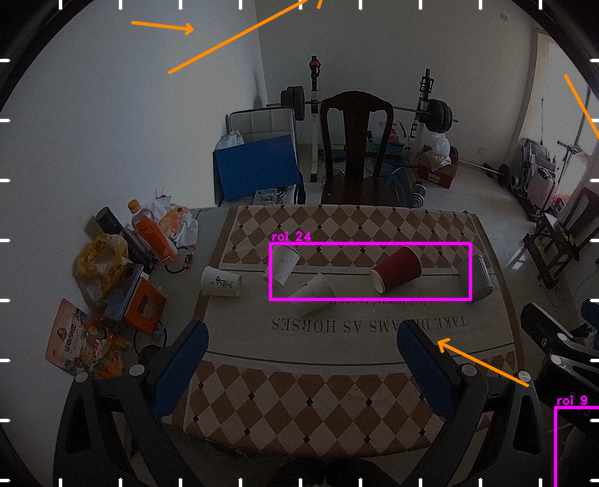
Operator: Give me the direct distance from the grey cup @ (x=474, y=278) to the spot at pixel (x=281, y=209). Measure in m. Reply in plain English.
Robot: Straight-line distance, the grey cup @ (x=474, y=278) to the spot at pixel (x=281, y=209): 0.599m.
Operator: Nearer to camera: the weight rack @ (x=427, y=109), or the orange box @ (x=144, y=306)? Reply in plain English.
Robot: In the depth comparison of the weight rack @ (x=427, y=109) and the orange box @ (x=144, y=306), the closer one is the orange box.
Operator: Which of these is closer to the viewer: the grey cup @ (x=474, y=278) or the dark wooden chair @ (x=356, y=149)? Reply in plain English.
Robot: Comparing how far the grey cup @ (x=474, y=278) and the dark wooden chair @ (x=356, y=149) are from the camera, the nearer is the grey cup.
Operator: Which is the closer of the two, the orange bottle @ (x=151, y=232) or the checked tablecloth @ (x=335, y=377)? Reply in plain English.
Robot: Of the orange bottle @ (x=151, y=232) and the checked tablecloth @ (x=335, y=377), the shallower in depth is the checked tablecloth.
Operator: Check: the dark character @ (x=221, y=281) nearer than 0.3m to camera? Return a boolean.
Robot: false
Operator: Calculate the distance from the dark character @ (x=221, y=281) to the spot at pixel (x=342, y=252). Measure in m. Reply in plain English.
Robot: Going straight from the dark character @ (x=221, y=281) to the spot at pixel (x=342, y=252) covers 0.318m.
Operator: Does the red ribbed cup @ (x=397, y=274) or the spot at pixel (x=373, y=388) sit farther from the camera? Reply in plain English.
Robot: Of the pair the red ribbed cup @ (x=397, y=274) and the spot at pixel (x=373, y=388), the one farther out is the red ribbed cup @ (x=397, y=274).
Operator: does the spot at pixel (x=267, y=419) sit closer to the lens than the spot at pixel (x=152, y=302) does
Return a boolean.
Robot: true
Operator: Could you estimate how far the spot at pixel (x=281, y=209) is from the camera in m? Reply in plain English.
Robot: The spot at pixel (x=281, y=209) is at a depth of 0.721m.
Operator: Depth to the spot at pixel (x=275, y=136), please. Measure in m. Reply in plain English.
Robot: The spot at pixel (x=275, y=136) is at a depth of 1.241m.
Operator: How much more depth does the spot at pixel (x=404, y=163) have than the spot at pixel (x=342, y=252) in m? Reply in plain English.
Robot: From the camera, the spot at pixel (x=404, y=163) is more distant than the spot at pixel (x=342, y=252) by 1.203m.
